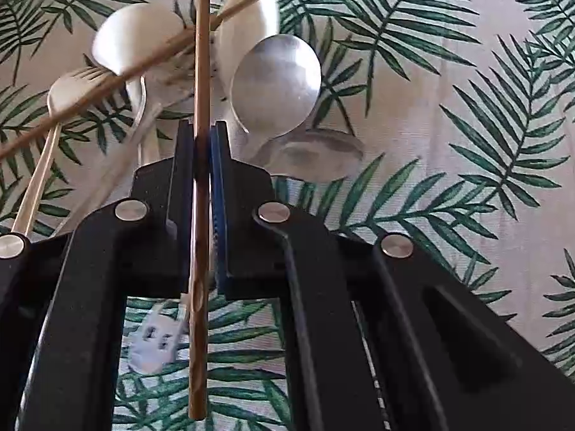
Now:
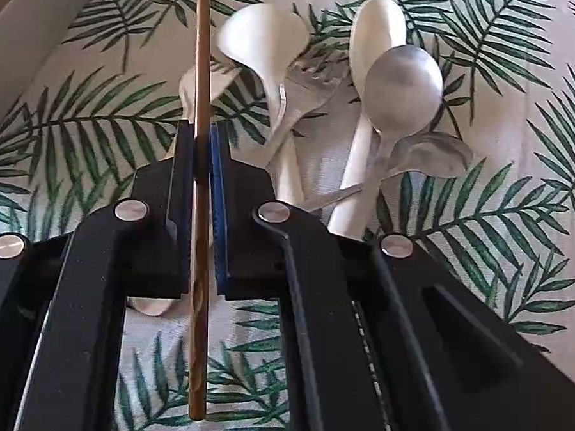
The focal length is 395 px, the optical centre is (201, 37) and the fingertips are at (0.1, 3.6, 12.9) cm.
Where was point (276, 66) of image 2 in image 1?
[138, 68]
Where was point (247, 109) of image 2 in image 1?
[118, 113]
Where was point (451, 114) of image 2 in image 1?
[341, 106]
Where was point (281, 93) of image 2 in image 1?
[143, 96]
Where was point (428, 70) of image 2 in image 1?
[301, 60]
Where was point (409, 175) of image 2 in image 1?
[285, 179]
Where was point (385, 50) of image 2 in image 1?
[257, 42]
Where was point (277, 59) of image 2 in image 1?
[139, 61]
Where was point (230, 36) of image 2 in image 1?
[99, 40]
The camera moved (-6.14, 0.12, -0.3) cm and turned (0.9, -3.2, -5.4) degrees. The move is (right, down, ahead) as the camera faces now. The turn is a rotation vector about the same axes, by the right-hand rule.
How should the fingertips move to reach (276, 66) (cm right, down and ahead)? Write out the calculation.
Match in image 1: (138, 68)
Lens distortion: small
Corrected for the turn = (138, 68) rotated by (-0.9, 3.2, 5.4) degrees = (157, 69)
Parallax in x = 157 - 276 = -119 px
Pixels from centre = 157 - 201 = -44 px
Depth = (focal length * move right - pixels from centre * move ahead) / parallax = (395 * (-6.14) - (-44) * (-0.3)) / (-119) = (-2425.3 - 13.2) / (-119) = -2438.5 / (-119) = 20.5 cm
Right of the camera = (x - centre x) * depth / focal length = (276 - 201) * 20.5 / 395 = 3.9 cm
Down from the camera = (y - centre y) * depth / focal length = (66 - 37) * 20.5 / 395 = 1.5 cm
Offset = (right, down, depth) - fingertips = (3.9, 1.5, 20.5) - (0.1, 3.6, 12.9) = (3.8, -2.1, 7.6) cm
Is that point where the fingertips would close? no
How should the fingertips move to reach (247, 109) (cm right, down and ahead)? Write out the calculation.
Match in image 1: (118, 113)
Lens distortion: small
Corrected for the turn = (118, 113) rotated by (-0.9, 3.2, 5.4) degrees = (134, 112)
Parallax in x = 134 - 247 = -113 px
Pixels from centre = 134 - 201 = -67 px
Depth = (focal length * move right - pixels from centre * move ahead) / parallax = (395 * (-6.14) - (-67) * (-0.3)) / (-113) = (-2425.3 - 20.1) / (-113) = -2445.4 / (-113) = 21.6 cm
Right of the camera ~ 2.6 cm
Down from the camera ~ 4.1 cm
Offset = (right, down, depth) - fingertips = (2.6, 4.1, 21.6) - (0.1, 3.6, 12.9) = (2.5, 0.5, 8.7) cm
Is that point where the fingertips would close? no
